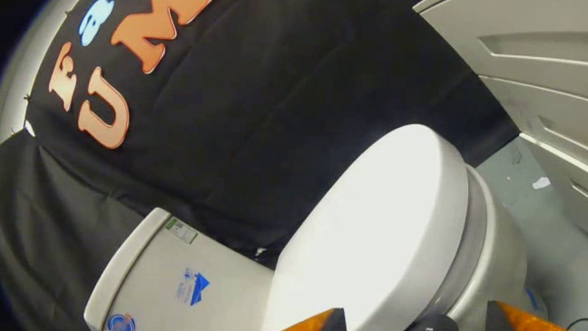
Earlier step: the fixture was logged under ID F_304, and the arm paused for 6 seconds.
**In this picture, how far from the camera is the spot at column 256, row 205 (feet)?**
The camera is separated from the spot at column 256, row 205 by 4.8 feet.

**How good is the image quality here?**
The picture is fairly soft and low in detail, but bright enough to make out the main shapes.

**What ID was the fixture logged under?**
F_304

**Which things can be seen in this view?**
A white toilet with a tank, a black cloth backdrop, orange and blue cut-out characters, a pale panelled surface, a patch of grey floor and orange-tipped gripper fingers.

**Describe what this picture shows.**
A tilted close view from a gripper shows a white toilet in front of black fabric with colourful characters on it.

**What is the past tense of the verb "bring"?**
Brought

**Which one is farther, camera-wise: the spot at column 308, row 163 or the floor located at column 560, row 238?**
Checking the spot at column 308, row 163 against the floor located at column 560, row 238, the farther from the camera turns out to be the spot at column 308, row 163.

